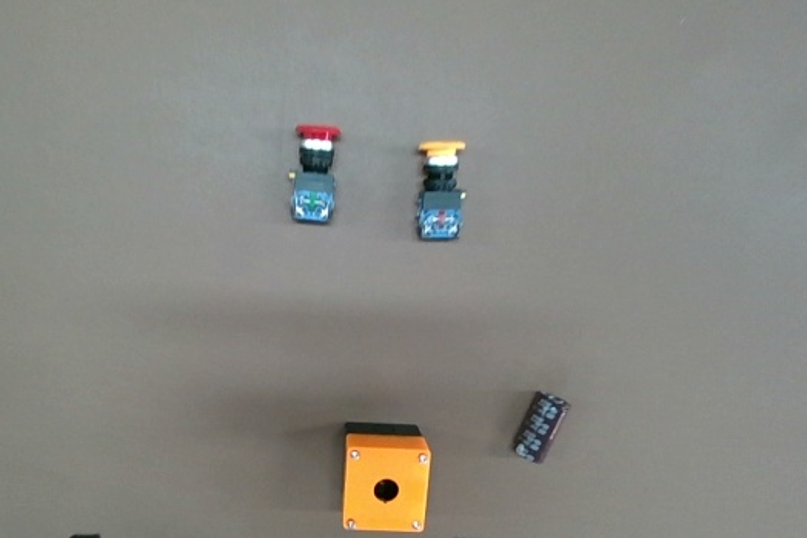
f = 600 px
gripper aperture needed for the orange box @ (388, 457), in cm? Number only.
7.2
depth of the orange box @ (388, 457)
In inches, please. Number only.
20.2
